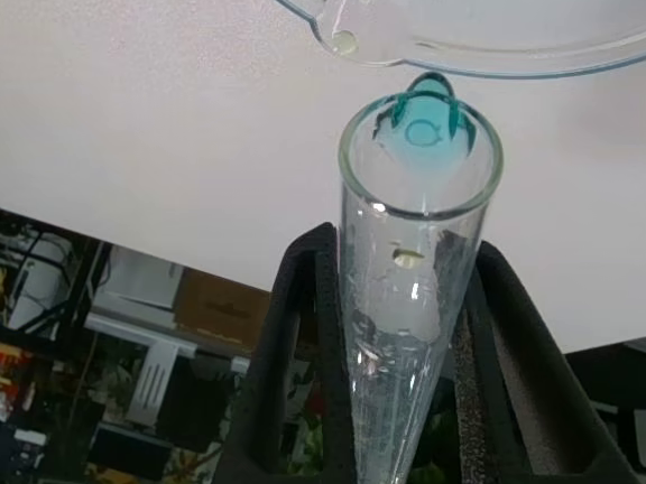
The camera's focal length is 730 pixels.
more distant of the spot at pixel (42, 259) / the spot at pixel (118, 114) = spot at pixel (42, 259)
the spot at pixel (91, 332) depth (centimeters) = 273
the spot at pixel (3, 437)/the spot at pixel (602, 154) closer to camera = spot at pixel (602, 154)
